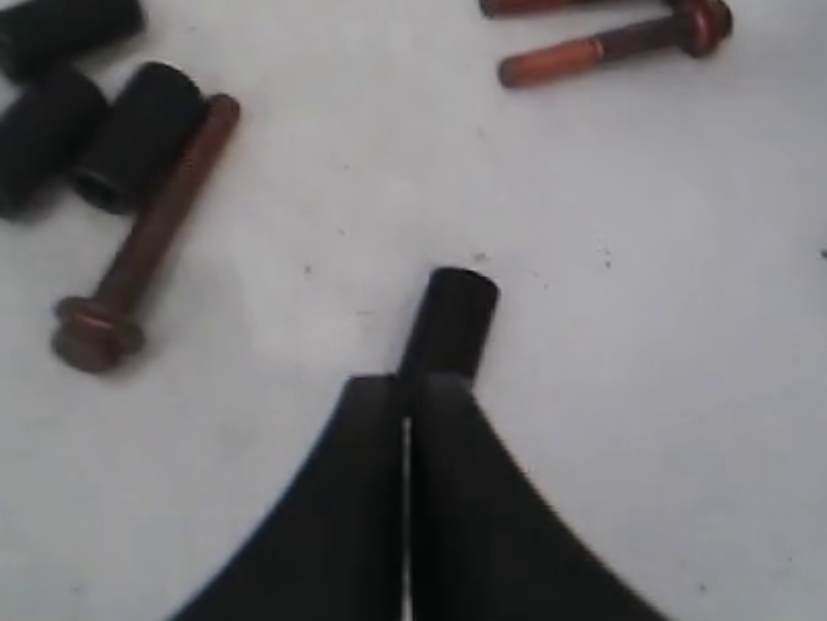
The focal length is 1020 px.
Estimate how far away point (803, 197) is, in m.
0.308
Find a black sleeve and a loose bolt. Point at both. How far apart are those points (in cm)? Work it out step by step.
Black sleeve: at (452, 322), depth ≈ 24.0 cm
Loose bolt: at (147, 230), depth ≈ 23.2 cm
Offset across the image ≈ 7.3 cm
Depth offset = 24.0 − 23.2 = 0.8 cm
Straight-line distance = √(offset across the image² + depth offset²) = √(7.3² + 0.8²) = 7.3 cm
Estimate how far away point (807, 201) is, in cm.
30.7
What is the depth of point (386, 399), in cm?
10.7
